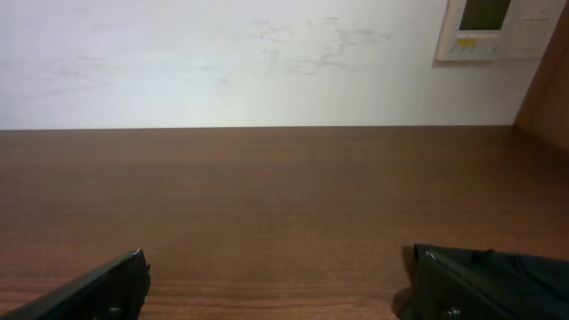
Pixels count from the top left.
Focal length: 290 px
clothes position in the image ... <542, 268>
